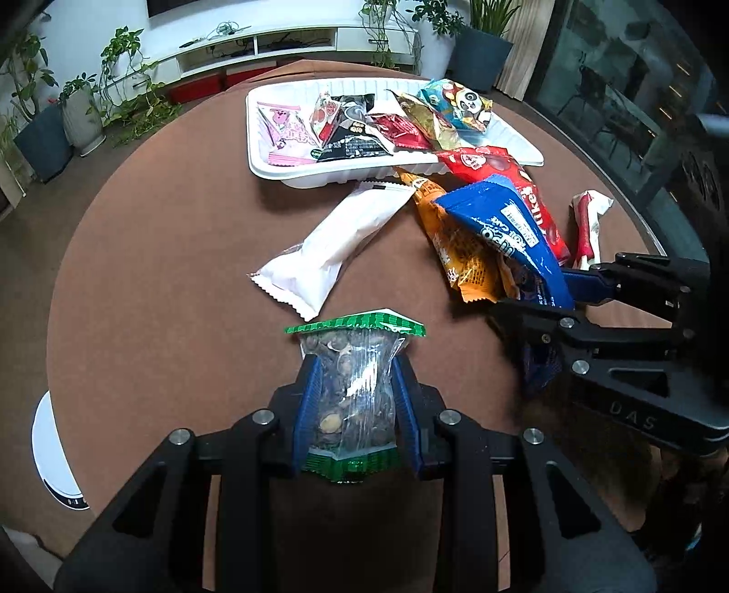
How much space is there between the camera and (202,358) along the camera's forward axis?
0.453 feet

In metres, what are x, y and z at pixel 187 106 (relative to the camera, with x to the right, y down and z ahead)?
(-1.035, -1.154, 1.205)

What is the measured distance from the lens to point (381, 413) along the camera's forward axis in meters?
0.115

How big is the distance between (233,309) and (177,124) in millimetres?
311

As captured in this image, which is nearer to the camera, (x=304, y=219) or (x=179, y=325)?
(x=179, y=325)

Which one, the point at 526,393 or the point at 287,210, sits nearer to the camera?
the point at 526,393

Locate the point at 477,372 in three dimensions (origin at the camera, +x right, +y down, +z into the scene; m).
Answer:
(0.069, 0.044, 0.144)

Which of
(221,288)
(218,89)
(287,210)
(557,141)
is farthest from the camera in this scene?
(218,89)

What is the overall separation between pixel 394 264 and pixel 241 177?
15.1 centimetres

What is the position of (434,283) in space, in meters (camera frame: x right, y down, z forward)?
(0.049, -0.007, 0.172)

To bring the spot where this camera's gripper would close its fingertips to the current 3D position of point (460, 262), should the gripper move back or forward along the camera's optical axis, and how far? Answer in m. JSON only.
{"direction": "forward", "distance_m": 0.027}

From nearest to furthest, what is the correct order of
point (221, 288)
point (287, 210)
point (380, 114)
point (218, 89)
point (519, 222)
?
point (519, 222) < point (221, 288) < point (287, 210) < point (380, 114) < point (218, 89)

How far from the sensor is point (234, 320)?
0.151 meters

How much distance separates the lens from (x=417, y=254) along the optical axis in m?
0.182

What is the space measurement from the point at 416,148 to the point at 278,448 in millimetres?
260

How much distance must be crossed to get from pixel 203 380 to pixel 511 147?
1.143ft

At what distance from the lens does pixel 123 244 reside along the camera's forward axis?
172mm

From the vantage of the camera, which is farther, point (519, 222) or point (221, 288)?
point (221, 288)

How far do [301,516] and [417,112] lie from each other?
0.323 m

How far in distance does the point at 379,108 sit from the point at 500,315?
269 millimetres

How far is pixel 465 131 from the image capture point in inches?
10.71

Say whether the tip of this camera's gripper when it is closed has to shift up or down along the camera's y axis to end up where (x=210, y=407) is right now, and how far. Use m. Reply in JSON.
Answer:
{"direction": "down", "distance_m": 0.025}

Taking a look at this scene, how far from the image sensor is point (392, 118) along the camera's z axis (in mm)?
246

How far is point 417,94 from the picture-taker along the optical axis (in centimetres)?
27.4

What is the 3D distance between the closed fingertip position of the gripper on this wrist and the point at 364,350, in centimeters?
1.0

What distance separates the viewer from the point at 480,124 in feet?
0.791

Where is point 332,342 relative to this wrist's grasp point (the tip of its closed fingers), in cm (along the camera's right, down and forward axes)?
(-1.1, -1.1, 0.5)
